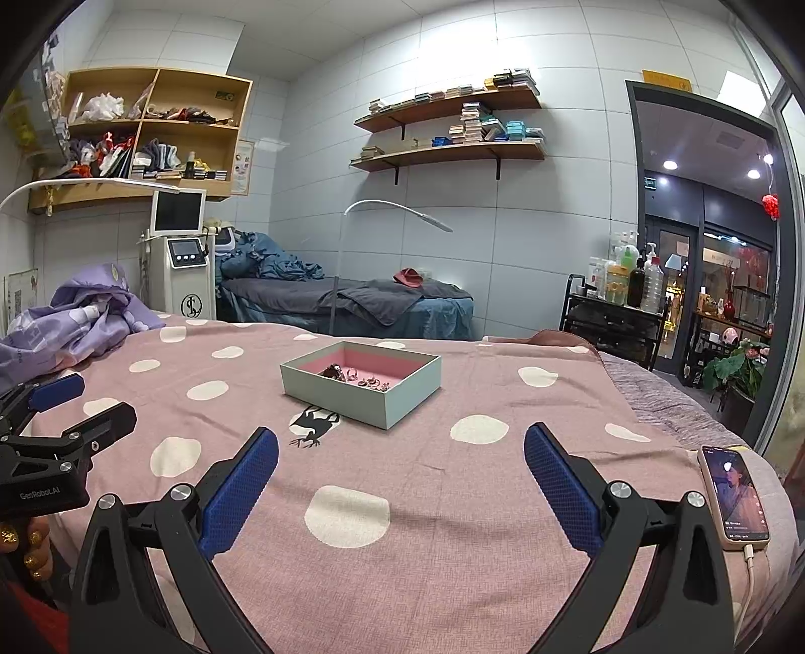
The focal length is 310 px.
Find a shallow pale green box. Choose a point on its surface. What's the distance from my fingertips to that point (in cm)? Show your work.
Where the fingertips would meet: at (404, 423), depth ≈ 12.9 cm
Shallow pale green box: at (381, 409), depth ≈ 35.3 cm
Ahead = object depth - fingertip depth = 35.3 - 12.9 = 22.4 cm
Right of the fingertips ≈ -2.5 cm
Down from the fingertips ≈ 4.6 cm
Total distance = sqrt(ahead^2 + right^2 + down^2) = sqrt(22.4^2 + (-2.5)^2 + 4.6^2) = 23.0 cm
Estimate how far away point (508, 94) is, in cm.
110.9
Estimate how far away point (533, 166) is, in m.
1.29
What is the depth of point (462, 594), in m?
0.14
